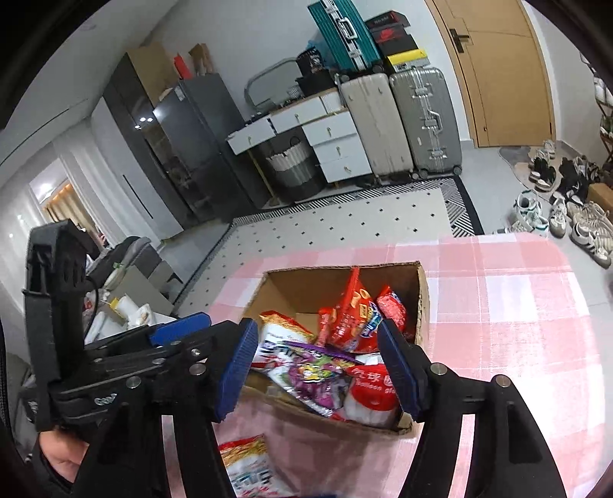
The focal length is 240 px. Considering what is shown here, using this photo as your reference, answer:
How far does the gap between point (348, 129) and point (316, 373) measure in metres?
1.612

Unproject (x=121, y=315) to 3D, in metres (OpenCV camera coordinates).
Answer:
(-0.844, 0.216, 0.739)

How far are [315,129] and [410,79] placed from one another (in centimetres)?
76.1

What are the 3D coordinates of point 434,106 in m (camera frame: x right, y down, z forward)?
(0.747, -1.010, 1.107)

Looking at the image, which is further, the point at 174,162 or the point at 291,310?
the point at 174,162

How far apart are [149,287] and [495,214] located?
6.615ft

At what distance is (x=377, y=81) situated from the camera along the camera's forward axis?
1.117 metres

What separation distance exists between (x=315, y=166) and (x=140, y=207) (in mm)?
2537

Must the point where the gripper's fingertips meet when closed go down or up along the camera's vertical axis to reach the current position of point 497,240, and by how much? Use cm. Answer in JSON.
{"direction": "up", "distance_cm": 7.8}

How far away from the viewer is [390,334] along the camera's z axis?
98 mm

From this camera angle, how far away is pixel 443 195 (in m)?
1.252

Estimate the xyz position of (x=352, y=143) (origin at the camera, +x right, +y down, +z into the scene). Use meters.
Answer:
(0.248, -0.861, 1.495)

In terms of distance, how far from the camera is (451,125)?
3.796ft

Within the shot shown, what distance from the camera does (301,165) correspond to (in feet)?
5.781

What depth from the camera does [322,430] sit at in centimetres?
22.4

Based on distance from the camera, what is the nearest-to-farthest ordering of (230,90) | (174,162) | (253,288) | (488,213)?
(253,288) < (488,213) < (230,90) < (174,162)

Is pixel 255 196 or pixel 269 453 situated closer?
pixel 269 453

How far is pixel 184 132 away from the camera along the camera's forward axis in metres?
1.646

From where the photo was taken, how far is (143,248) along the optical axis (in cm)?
147.4

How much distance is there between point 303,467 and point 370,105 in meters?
1.689

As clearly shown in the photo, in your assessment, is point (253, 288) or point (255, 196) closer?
point (253, 288)

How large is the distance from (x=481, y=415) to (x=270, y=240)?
1668 millimetres

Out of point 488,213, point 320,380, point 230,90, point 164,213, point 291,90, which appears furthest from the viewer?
point 164,213

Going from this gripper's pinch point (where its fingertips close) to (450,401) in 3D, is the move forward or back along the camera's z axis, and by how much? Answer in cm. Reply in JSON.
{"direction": "back", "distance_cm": 7.3}

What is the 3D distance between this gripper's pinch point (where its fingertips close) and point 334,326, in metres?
0.089

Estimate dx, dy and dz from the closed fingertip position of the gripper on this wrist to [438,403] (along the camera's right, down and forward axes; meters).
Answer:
(0.036, 0.006, -0.072)

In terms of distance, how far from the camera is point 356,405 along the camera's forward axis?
0.574 ft
